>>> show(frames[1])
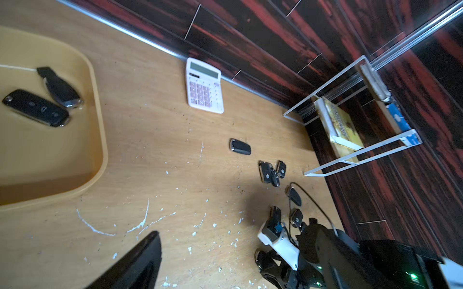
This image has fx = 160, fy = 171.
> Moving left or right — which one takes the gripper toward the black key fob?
left
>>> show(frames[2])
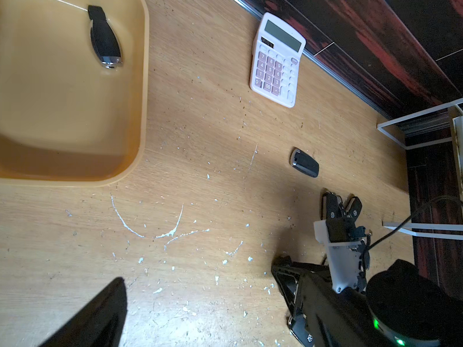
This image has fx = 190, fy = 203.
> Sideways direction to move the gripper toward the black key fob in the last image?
right
